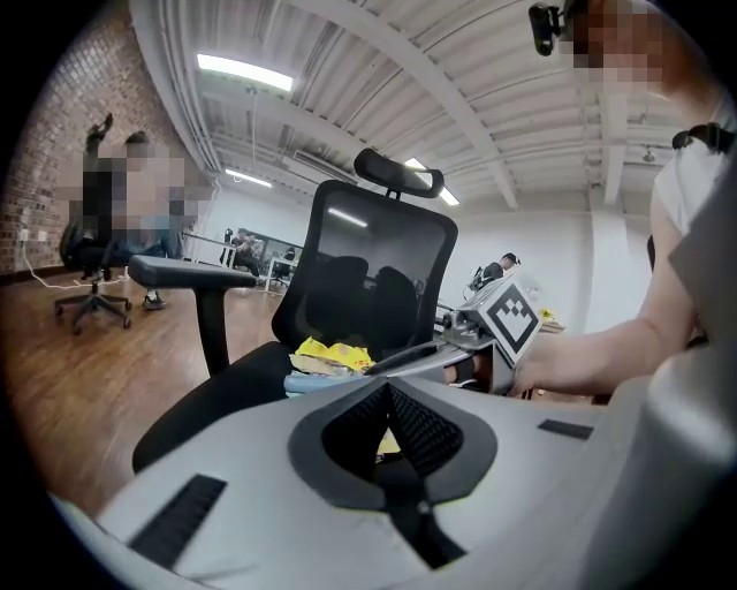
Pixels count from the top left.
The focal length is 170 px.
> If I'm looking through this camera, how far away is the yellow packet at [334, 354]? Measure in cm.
41.7 cm
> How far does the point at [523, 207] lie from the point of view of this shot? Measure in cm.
239.5 cm
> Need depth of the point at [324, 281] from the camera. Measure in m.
0.480 m
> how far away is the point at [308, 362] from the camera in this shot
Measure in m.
0.359 m
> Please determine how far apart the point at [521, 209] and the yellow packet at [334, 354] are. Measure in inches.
143.0 in
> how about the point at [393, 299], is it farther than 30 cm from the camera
yep
